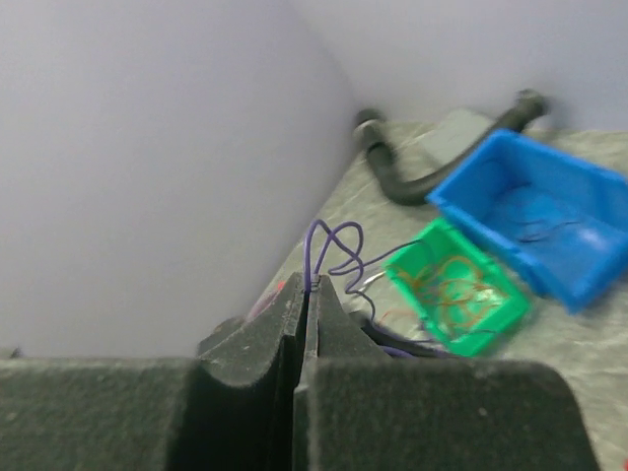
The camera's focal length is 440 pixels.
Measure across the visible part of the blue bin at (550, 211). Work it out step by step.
Physical span ~ 25.1 cm
Edges: (476, 149), (623, 271)
Apparent span = sqrt((623 - 476)**2 + (271 - 149)**2) = 191 px
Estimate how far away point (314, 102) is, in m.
0.970
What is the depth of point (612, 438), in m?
0.467
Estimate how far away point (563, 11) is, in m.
0.582
